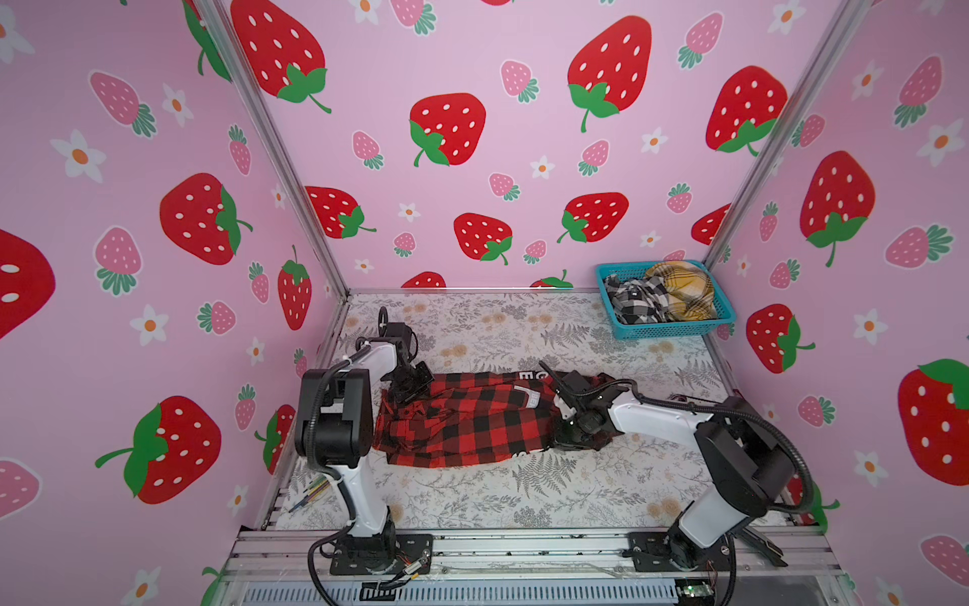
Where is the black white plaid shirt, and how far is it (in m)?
(635, 301), 1.069 m
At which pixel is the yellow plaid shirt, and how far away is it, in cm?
(690, 291), 108.8 cm
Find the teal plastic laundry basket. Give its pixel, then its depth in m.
(645, 299), 1.086 m
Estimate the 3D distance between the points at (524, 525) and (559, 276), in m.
0.76
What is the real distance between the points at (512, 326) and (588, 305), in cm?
26.6
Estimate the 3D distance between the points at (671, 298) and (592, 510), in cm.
65.3
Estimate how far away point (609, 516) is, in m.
0.80
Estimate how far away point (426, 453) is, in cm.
87.0
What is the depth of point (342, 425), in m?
0.52
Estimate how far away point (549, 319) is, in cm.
116.0
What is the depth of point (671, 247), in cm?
115.2
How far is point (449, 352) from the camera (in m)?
1.08
